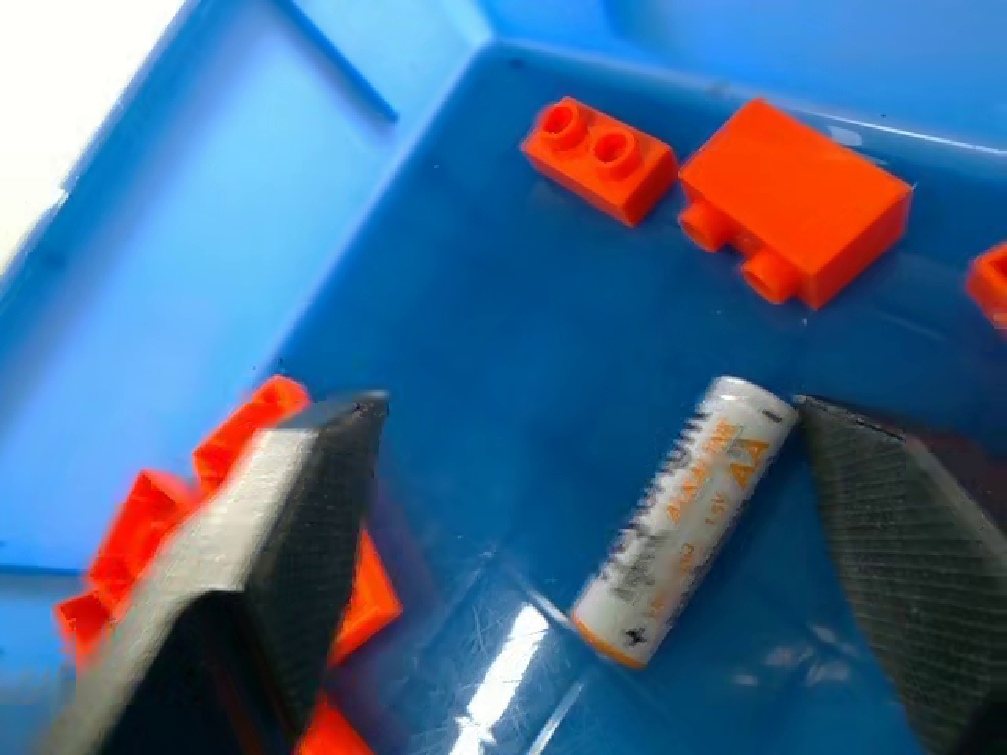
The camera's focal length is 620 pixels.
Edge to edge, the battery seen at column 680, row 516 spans 14 millimetres.
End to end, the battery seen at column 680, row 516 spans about 51 millimetres.
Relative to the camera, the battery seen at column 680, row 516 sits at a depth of 101 millimetres.
